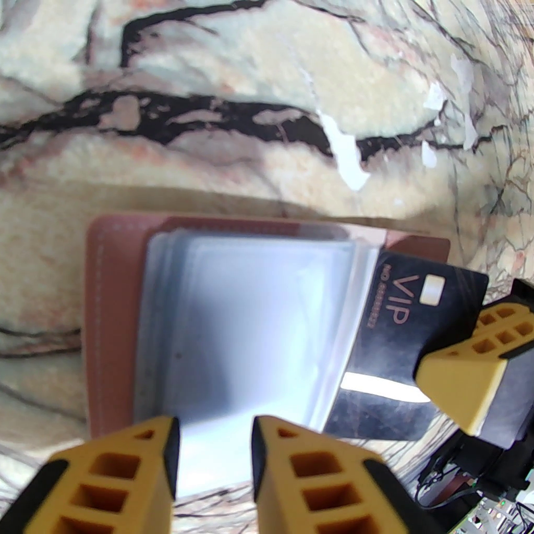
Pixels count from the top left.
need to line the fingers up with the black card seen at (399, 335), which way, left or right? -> right
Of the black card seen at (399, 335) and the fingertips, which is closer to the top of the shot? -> the black card seen at (399, 335)
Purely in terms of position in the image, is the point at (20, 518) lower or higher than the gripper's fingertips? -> lower
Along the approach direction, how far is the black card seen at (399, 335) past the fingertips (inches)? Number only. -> 1.1
